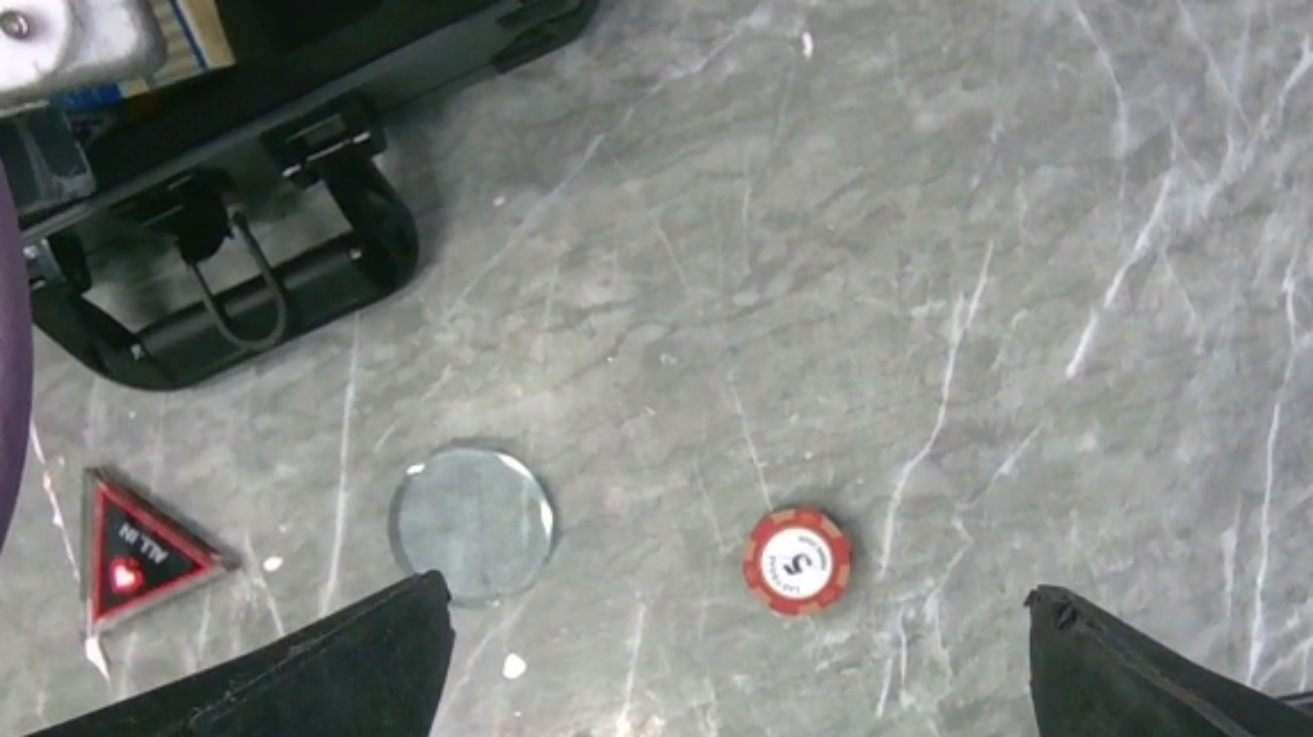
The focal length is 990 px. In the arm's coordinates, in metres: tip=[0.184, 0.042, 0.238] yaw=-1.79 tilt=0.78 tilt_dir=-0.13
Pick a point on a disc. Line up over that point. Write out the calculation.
Disc: pixel (800, 564)
Spot straight below the gripper: (807, 469)
Gap right in the picture ~ -0.002 m
Gap up in the picture ~ -0.034 m
Picture right, in the arm's axes = (cos(yaw), sin(yaw)) = (cos(-1.79), sin(-1.79)) = (-0.217, -0.976)
Picture up, in the arm's axes = (-sin(yaw), cos(yaw)) = (0.976, -0.217)
Move = gap right * picture right + gap up * picture up = -0.002 * (-0.217, -0.976) + (-0.034) * (0.976, -0.217) = (-0.033, 0.009) m
Target = tip + move = (0.184, 0.042) + (-0.033, 0.009) = (0.151, 0.051) m
Distance to move = sqrt((-0.033)**2 + 0.009**2) = 0.034 m
Lined up to begin with (within 0.02 m)? 0.034 >= 0.02, so no
